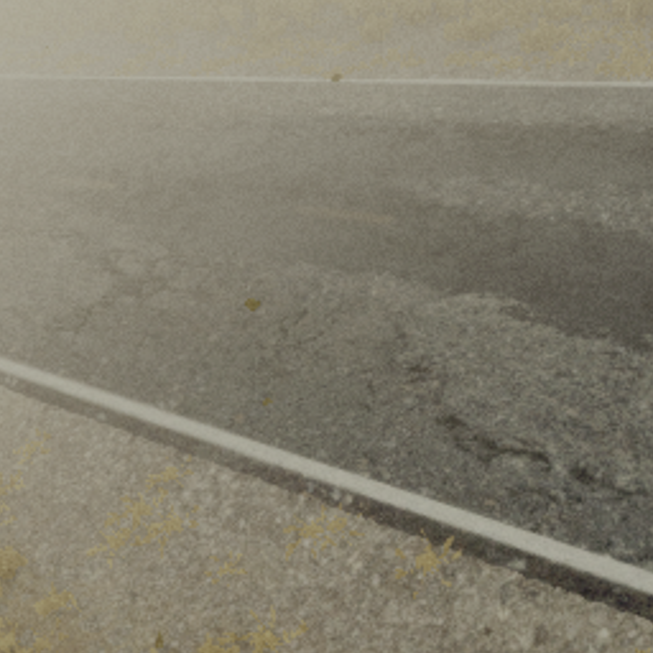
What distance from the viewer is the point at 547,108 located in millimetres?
11584

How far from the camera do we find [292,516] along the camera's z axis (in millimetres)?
7275

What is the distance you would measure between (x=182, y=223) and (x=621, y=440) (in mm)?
6916

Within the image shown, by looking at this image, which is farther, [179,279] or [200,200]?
[200,200]

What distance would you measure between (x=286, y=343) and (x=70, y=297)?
3593 millimetres

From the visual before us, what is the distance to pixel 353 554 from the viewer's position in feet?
22.2

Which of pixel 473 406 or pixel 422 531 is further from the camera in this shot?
pixel 473 406

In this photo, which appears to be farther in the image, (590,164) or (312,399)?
(590,164)

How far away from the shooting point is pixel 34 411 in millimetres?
9503

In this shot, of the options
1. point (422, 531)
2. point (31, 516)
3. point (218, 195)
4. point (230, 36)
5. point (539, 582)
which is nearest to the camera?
point (539, 582)

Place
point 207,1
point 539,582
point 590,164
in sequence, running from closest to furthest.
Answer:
point 539,582
point 590,164
point 207,1

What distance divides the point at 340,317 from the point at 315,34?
30.1 feet

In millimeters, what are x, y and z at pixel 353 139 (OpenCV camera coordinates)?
(358, -2514, 12265)

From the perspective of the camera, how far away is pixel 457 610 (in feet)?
20.1

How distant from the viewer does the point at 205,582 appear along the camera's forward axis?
6.94 m

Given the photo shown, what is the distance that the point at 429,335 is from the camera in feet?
27.7

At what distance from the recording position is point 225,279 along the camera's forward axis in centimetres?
1023

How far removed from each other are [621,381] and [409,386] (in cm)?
191

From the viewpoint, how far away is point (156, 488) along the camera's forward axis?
801 centimetres

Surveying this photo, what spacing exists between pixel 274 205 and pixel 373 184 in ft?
4.39

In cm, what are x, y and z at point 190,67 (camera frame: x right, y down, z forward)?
(-268, -482, 1699)

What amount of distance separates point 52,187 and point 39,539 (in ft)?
24.1

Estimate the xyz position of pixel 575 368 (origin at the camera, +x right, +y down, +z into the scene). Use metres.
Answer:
(2.26, 0.44, 7.57)
